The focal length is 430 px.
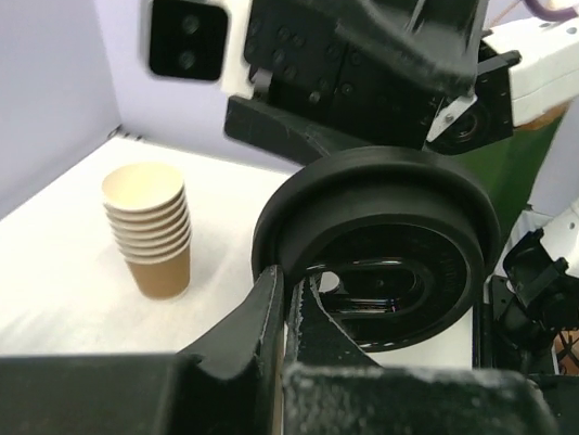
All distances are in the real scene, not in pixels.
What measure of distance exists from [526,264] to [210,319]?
0.374 meters

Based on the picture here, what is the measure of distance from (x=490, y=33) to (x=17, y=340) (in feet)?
1.869

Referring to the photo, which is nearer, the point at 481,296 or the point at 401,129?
the point at 401,129

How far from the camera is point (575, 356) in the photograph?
517 millimetres

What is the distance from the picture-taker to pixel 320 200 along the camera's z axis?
13.4 cm

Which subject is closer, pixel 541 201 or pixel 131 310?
pixel 131 310

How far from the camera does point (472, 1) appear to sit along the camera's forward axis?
0.168 m

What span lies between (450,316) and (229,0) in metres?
0.186

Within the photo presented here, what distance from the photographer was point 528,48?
27.6 cm

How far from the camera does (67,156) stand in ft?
2.615

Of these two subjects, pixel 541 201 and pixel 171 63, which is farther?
pixel 541 201

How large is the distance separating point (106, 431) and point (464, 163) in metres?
0.442

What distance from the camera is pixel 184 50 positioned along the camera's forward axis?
226mm

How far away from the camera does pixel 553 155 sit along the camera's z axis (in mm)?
682

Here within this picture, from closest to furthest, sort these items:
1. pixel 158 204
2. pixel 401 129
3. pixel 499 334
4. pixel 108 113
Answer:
1. pixel 401 129
2. pixel 158 204
3. pixel 499 334
4. pixel 108 113

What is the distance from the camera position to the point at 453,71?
12.6 centimetres

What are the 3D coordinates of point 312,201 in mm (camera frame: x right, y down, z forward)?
(7, -5, 135)

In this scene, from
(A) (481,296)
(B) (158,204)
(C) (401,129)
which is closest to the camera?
(C) (401,129)

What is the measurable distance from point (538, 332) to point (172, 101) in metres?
0.736

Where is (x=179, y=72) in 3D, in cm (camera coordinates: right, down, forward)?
(-5.8, -7.7, 23.0)

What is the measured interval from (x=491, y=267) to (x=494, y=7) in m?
0.550

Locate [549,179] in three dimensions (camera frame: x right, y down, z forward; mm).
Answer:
(442, -65, 707)

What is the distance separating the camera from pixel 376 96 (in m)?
0.206
